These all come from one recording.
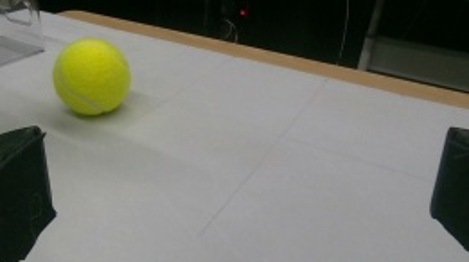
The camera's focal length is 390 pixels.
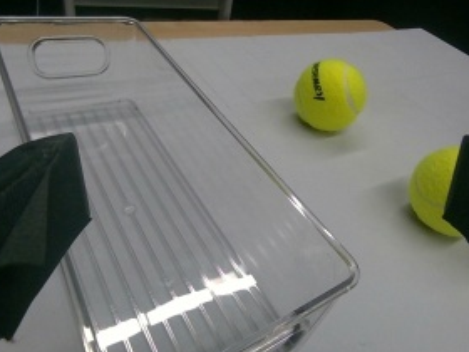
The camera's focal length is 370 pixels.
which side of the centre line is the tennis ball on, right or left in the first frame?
Left

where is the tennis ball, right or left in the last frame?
Right

